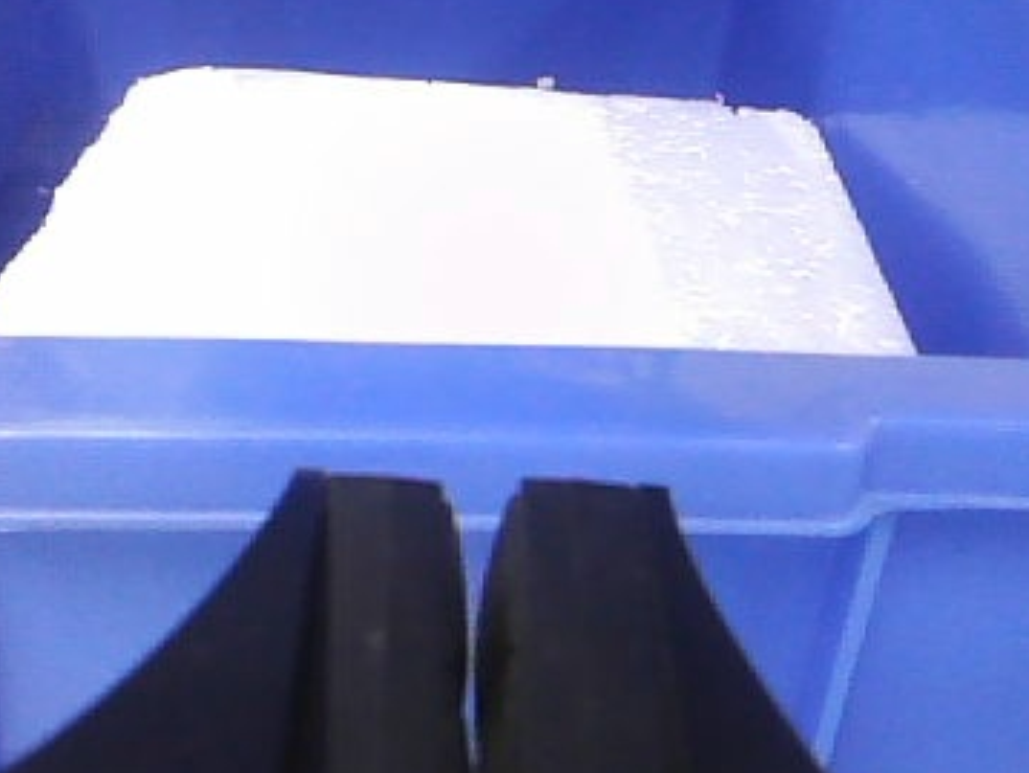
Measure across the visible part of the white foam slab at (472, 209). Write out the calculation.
True size: about 24.6 cm
Edges: (53, 200), (857, 219)
Size in pixels = sqrt((857 - 53)^2 + (219 - 200)^2) = 804 px
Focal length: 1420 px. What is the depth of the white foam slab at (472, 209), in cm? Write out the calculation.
Distance from the camera = focal length * true size / size in pixels = 1420 * 24.6 / 804 = 43.4 cm
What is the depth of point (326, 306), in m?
0.377
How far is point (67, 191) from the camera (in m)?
0.431
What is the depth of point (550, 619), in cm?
9.7
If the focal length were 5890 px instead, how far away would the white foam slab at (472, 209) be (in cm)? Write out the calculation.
Distance from the camera = focal length * true size / size in pixels = 5890 * 24.6 / 804 = 180.2 cm
